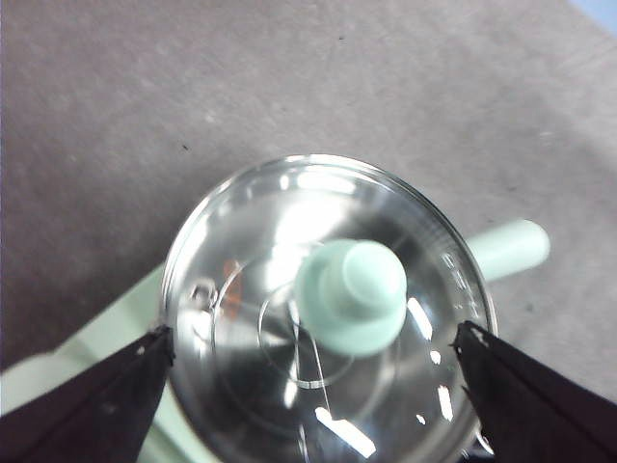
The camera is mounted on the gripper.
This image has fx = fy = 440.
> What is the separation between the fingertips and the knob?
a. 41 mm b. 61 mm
a
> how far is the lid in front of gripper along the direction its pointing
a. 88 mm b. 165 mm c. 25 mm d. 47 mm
d
